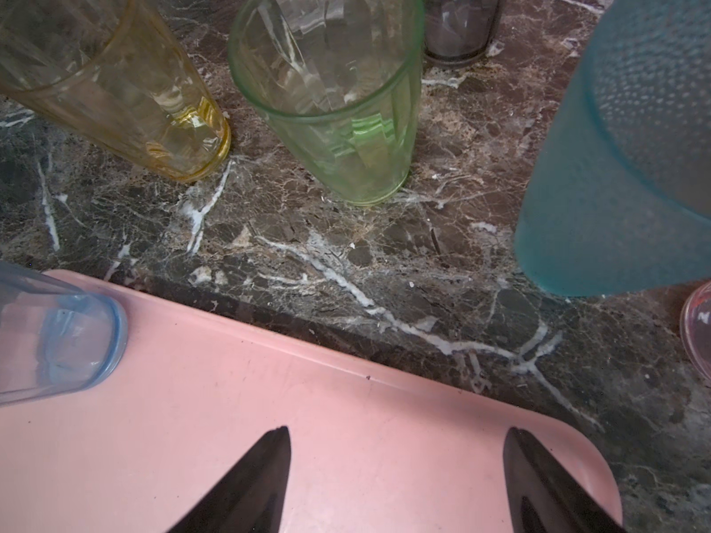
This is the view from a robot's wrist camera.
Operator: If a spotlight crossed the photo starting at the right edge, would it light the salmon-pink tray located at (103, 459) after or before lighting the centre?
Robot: After
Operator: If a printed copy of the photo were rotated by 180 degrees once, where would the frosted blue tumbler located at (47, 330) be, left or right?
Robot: Right
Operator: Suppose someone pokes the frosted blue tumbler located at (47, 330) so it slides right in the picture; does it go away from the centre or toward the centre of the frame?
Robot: Toward the centre
